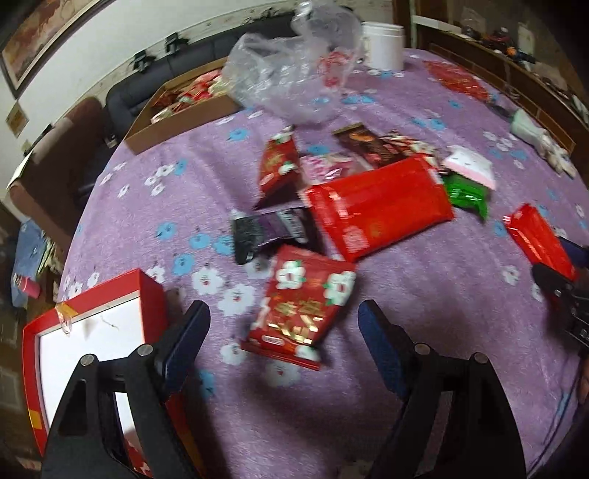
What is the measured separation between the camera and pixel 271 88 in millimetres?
182

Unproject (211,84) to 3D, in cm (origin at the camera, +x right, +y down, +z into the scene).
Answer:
(-14.8, -32.4, 37.1)

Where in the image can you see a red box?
(88, 331)

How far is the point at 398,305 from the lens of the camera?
0.124m

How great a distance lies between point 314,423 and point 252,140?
26.3 centimetres

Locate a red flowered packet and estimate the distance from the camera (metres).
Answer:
[301, 306], 0.119 metres

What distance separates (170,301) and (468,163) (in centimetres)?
27.4

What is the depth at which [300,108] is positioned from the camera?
0.213 meters

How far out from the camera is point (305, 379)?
4.42 inches

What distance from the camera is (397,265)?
0.452ft

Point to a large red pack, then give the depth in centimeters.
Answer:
[379, 210], 14.0 centimeters

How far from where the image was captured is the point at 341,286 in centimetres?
11.6

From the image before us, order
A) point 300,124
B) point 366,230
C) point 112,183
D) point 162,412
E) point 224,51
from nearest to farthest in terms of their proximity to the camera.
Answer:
1. point 162,412
2. point 366,230
3. point 300,124
4. point 112,183
5. point 224,51

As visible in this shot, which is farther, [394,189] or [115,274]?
[115,274]

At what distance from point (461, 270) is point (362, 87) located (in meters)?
0.293

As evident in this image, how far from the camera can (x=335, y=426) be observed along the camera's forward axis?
0.093 m

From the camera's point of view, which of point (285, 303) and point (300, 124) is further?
point (300, 124)

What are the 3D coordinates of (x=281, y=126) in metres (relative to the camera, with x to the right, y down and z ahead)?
(-0.003, -0.131, 0.238)

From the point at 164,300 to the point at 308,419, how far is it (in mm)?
128

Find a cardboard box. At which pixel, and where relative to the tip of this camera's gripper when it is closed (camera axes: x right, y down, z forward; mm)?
[176,111], offset (-174, -248, 167)

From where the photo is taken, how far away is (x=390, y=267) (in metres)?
0.138
